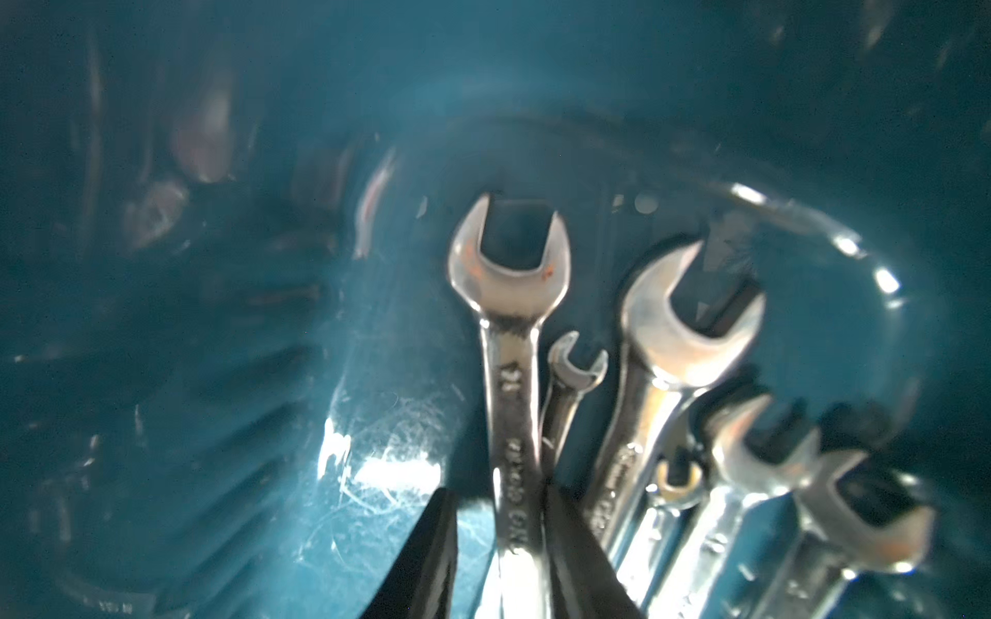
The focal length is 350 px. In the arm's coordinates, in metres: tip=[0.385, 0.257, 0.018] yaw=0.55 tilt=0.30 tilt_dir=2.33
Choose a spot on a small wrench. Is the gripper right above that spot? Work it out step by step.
Small wrench: at (837, 549)
Spot straight below the gripper: (496, 505)
Gap right in the image ≈ 0.089 m
Gap up in the image ≈ -0.008 m
Image right, in the arm's axes = (cos(yaw), sin(yaw)) = (cos(0.55), sin(0.55)) = (0.853, 0.523)
Image up, in the arm's axes = (-sin(yaw), cos(yaw)) = (-0.523, 0.853)
Move = gap right × image right + gap up × image up = 0.089 × (0.853, 0.523) + (-0.008) × (-0.523, 0.853) = (0.080, 0.040) m
Goal = tip + move = (0.385, 0.257) + (0.080, 0.040) = (0.465, 0.297) m
Distance to move = √(0.080² + 0.040²) = 0.089 m
Lined up (within 0.02 m)? 0.089 ≥ 0.02, so no
